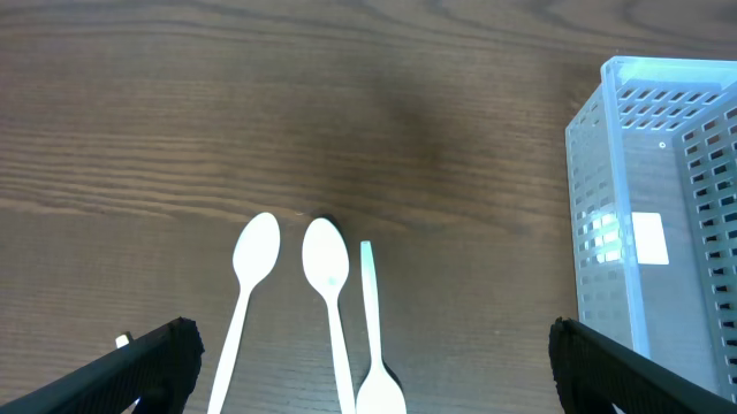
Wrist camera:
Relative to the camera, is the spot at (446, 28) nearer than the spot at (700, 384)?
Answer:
Nope
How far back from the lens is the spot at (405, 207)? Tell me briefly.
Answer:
33.4 cm.
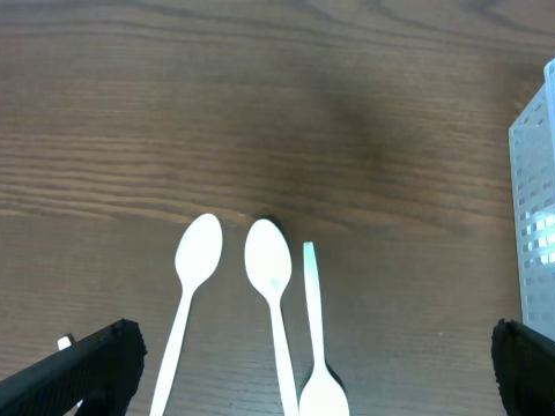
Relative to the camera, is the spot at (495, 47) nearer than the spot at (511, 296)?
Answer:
Nope
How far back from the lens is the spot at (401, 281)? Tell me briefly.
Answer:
30.6 cm.
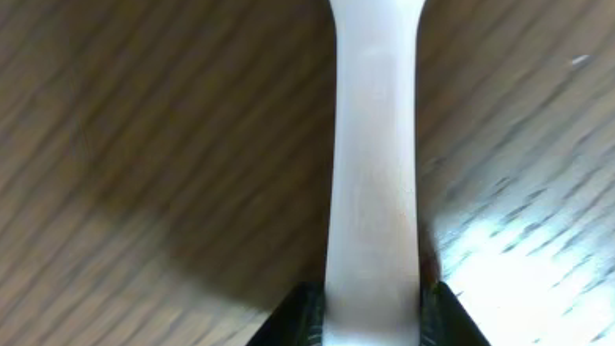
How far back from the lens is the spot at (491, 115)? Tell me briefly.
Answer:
8.3 cm.
